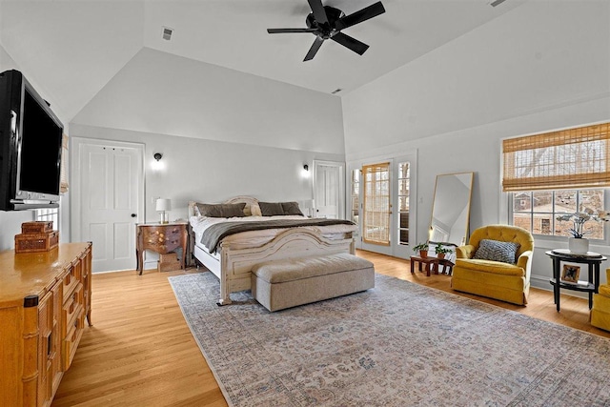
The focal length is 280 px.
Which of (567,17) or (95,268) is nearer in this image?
(567,17)

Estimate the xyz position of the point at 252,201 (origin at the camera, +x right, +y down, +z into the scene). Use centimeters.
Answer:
(-107, -4, 574)

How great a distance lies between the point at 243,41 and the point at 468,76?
3081 millimetres

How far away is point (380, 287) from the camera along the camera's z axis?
377 centimetres

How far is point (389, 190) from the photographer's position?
5.98 metres

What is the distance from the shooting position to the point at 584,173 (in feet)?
11.2

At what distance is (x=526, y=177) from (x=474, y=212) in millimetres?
867

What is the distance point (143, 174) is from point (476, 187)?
5467 mm

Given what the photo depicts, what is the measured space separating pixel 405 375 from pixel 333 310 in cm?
114

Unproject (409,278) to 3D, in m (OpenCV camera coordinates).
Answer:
(1.57, 1.13, 4.25)

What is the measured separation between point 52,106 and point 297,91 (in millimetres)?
3549

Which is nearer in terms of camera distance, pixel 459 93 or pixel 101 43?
pixel 101 43

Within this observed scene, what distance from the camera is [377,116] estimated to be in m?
5.53

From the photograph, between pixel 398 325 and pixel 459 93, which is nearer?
pixel 398 325

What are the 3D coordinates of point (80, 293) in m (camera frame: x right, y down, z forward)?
(-1.71, 0.68, 2.16)

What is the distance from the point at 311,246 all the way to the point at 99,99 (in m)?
3.88

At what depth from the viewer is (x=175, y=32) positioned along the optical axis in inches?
135

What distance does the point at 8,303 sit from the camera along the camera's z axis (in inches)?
42.6

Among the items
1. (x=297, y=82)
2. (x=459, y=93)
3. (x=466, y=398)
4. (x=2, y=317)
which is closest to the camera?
(x=2, y=317)

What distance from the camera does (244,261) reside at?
3248 mm

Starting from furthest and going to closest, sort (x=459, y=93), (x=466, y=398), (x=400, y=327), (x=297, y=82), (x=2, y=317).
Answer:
(x=297, y=82)
(x=459, y=93)
(x=400, y=327)
(x=466, y=398)
(x=2, y=317)

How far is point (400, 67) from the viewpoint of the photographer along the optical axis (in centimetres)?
441

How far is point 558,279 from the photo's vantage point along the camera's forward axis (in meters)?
3.02
